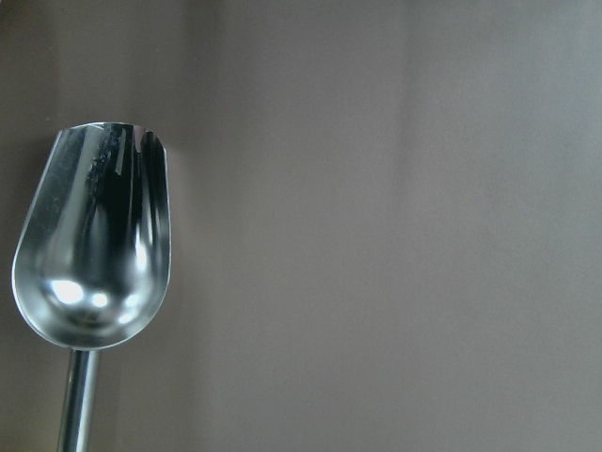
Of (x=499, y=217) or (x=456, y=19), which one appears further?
(x=499, y=217)

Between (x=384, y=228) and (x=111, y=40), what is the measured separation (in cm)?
23.4

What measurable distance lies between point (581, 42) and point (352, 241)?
0.224 metres

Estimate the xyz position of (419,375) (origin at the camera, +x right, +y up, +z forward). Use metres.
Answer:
(0.094, -0.121, 0.349)

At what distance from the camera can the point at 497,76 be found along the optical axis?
1.045 ft

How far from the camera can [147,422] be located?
33.9 cm

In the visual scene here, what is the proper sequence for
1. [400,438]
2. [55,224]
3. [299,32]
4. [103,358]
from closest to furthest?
[55,224] → [299,32] → [103,358] → [400,438]

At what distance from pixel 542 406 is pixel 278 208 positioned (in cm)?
27.4

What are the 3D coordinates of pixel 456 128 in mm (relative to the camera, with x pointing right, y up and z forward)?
(114, 71, 322)

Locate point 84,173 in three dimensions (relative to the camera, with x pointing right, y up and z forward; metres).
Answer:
(-0.145, 0.034, 0.289)

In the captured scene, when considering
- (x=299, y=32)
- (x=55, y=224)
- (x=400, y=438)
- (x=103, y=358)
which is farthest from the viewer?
(x=400, y=438)

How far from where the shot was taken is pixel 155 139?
11.96 inches

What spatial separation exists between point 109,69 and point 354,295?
23.9cm

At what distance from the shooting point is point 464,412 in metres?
0.357

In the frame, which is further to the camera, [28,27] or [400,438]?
[400,438]

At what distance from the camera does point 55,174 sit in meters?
0.285

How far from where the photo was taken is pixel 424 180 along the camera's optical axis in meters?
0.326

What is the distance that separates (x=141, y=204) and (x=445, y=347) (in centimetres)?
25.5

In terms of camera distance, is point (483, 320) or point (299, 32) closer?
point (299, 32)

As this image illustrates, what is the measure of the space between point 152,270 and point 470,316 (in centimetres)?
24.4

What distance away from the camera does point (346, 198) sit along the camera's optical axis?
0.324 m

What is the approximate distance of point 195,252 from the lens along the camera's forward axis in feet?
1.058

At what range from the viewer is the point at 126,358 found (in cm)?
33.1
